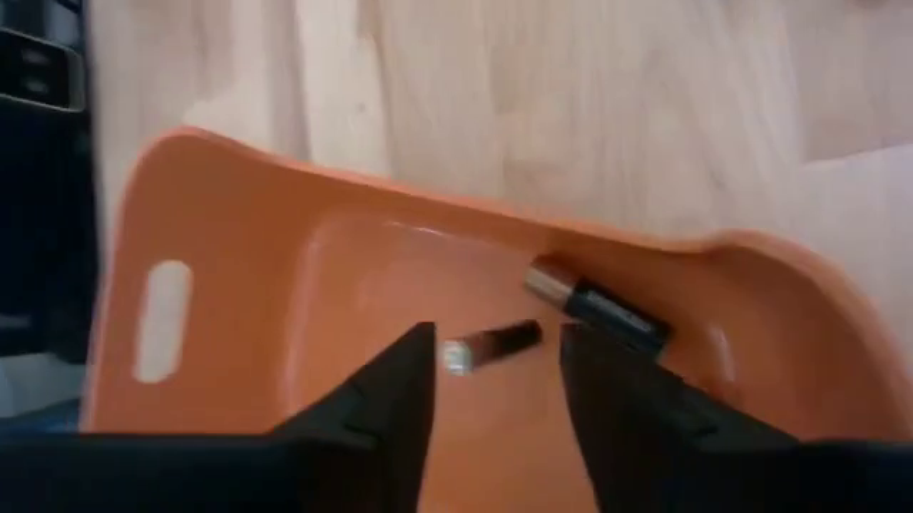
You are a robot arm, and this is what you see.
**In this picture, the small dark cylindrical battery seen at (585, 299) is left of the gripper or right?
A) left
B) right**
B

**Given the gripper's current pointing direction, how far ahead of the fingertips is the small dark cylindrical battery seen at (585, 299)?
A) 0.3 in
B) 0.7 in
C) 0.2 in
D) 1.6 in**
D

